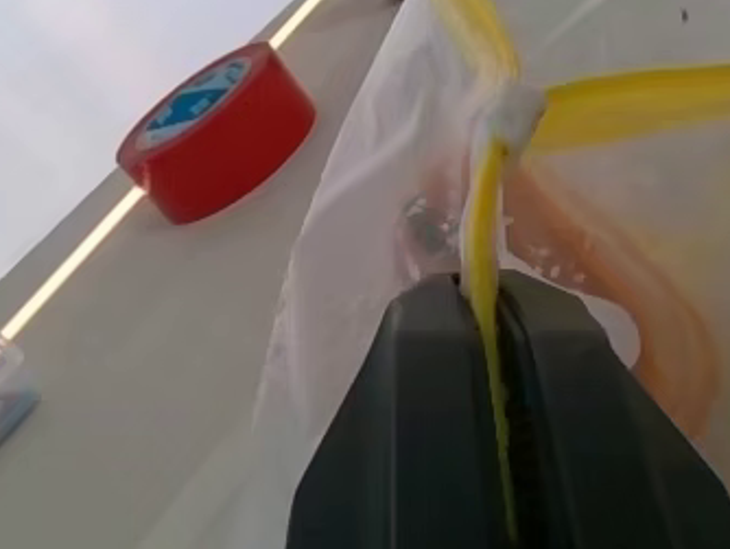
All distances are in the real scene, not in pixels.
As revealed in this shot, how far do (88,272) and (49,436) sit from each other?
162mm

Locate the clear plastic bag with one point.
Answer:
[372,206]

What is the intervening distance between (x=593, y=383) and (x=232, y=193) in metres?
0.44

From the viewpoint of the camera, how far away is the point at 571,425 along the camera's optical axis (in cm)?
6.7

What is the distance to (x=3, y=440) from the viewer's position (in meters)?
0.43

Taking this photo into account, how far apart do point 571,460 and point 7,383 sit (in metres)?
0.42

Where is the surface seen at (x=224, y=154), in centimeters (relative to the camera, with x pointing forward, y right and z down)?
(48.7, -7.9, -6.8)

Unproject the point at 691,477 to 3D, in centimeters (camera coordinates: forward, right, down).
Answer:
(6.6, 2.5, 1.5)

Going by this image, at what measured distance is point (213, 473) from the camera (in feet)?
0.99

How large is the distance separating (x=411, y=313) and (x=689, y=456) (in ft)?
0.09

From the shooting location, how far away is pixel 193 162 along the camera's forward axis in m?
0.49

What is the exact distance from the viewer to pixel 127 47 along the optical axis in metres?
0.86

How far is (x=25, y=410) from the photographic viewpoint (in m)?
0.43

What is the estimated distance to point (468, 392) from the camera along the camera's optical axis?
0.07 metres

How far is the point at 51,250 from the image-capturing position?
627 millimetres
